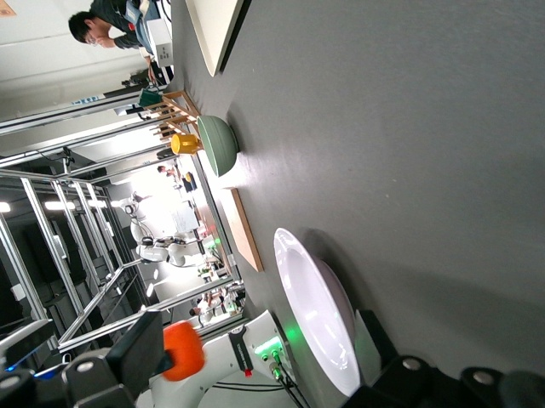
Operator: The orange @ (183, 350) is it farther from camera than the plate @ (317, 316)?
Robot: no
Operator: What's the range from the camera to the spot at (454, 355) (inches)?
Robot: 8.9in, roughly.
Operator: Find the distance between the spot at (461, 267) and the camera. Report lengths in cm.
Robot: Roughly 19.3cm from the viewpoint.
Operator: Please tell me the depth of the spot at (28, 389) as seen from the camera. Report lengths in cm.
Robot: It's roughly 9.9cm from the lens.
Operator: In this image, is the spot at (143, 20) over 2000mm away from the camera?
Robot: no
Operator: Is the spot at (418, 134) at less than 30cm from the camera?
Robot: yes
